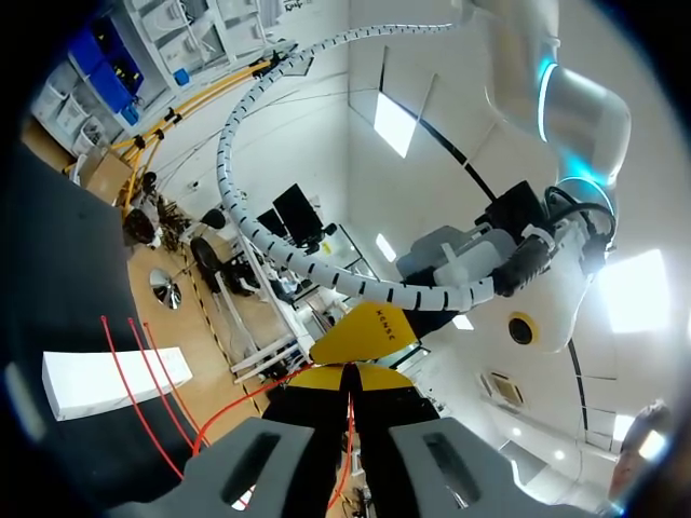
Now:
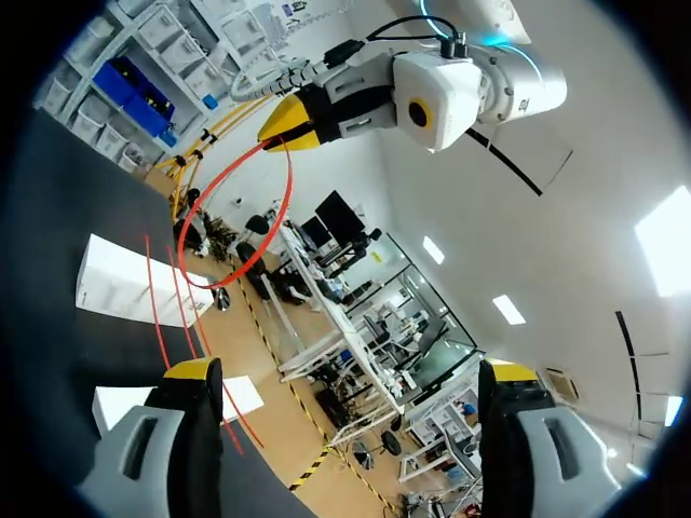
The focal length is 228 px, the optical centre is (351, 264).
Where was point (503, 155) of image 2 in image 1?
[478, 176]
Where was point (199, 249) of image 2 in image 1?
[151, 241]
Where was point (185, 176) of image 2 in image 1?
[142, 157]
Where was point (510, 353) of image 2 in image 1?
[455, 353]
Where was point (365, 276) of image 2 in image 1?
hidden
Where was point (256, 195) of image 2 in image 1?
[214, 180]
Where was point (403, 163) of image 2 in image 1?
[368, 160]
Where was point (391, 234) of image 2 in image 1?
[343, 226]
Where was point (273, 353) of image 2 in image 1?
[225, 352]
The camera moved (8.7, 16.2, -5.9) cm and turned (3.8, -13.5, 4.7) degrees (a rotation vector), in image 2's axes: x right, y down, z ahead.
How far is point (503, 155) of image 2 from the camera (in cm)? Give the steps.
Same point in image 1: (478, 176)
Lens distortion: too large to triangulate
Depth by eye ≈ 141.5 cm
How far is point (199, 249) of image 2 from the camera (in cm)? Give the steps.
Same point in image 1: (151, 241)
Lens distortion: too large to triangulate
Depth by eye ≈ 180.6 cm
